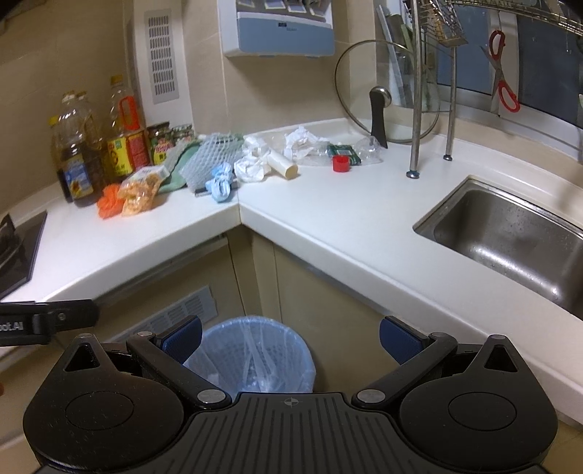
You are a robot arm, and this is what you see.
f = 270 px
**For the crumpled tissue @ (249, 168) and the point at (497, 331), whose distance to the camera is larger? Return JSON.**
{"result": "crumpled tissue @ (249, 168)"}

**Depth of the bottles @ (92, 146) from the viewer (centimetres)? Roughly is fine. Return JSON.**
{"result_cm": 48}

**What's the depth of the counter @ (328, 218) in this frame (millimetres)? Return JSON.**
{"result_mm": 369}

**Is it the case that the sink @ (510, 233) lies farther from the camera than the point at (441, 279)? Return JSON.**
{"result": true}

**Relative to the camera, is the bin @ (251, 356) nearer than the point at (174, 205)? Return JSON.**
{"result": false}

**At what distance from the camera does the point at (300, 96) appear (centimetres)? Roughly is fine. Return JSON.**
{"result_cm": 67}

